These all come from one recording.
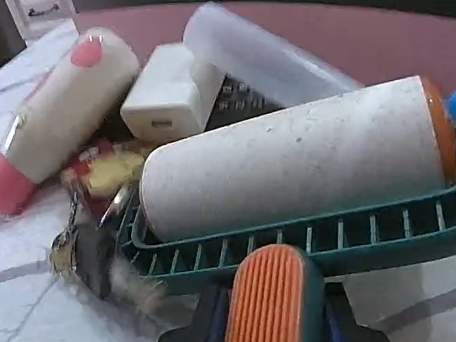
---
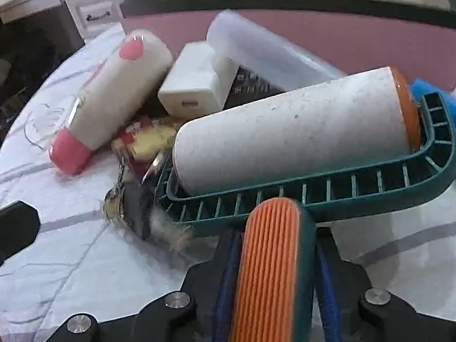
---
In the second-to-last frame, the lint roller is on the right.
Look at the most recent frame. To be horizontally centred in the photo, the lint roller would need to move left.
